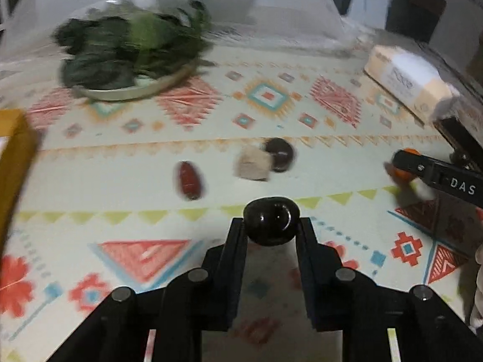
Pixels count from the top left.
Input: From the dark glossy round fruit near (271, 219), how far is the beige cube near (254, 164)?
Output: About 8.1 cm
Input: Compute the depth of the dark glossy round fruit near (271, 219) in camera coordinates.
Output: About 11.1 cm
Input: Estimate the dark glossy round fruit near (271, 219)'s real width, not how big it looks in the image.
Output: About 2.5 cm
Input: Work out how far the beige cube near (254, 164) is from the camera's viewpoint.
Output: About 18.8 cm
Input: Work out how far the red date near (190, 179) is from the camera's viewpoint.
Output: About 18.0 cm
